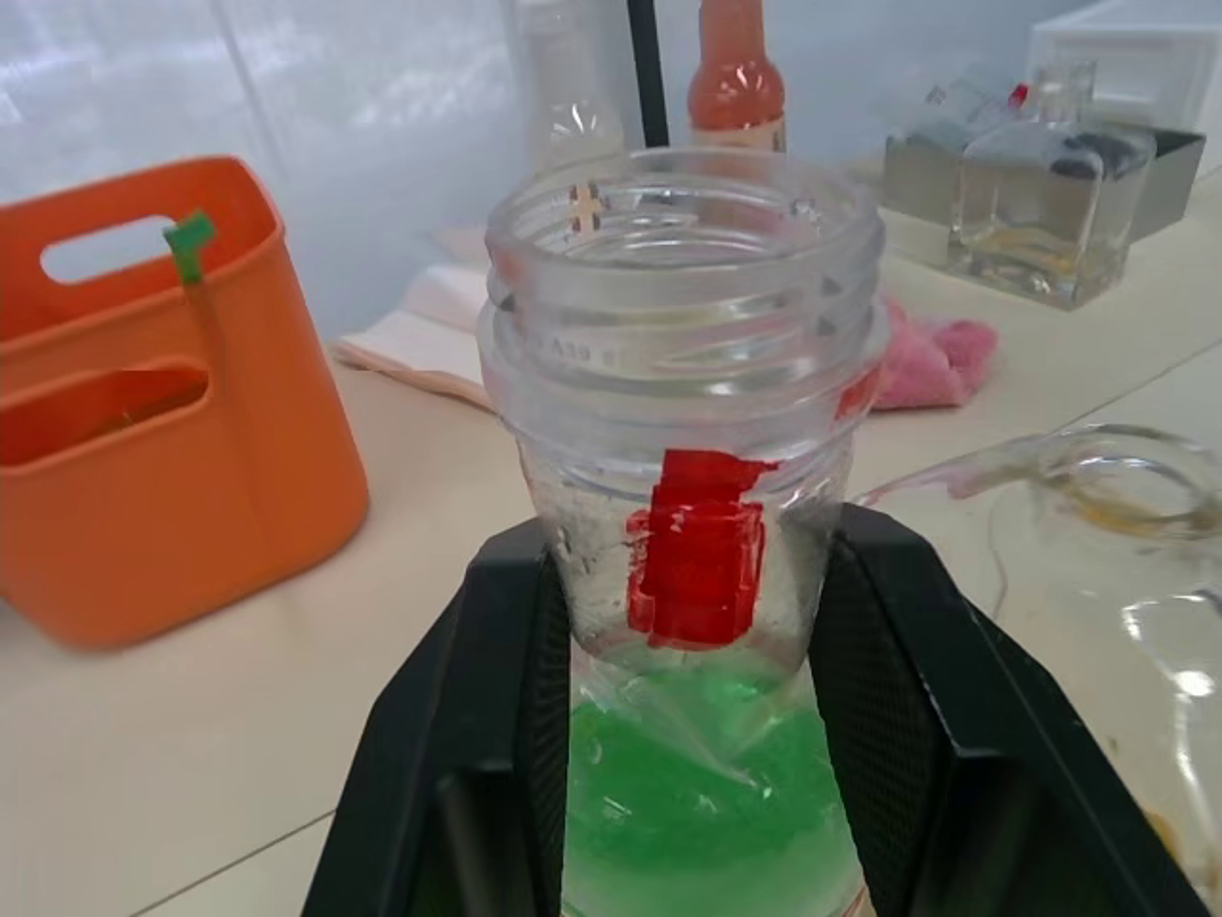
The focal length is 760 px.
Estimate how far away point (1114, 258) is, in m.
0.431
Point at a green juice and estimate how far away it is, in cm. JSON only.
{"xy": [707, 810], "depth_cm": 10.1}
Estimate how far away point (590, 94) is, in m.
0.426
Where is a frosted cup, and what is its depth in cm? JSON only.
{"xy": [663, 457], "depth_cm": 6.7}
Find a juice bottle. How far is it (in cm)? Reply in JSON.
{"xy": [736, 96], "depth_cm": 45.2}
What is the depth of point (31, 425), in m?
0.258
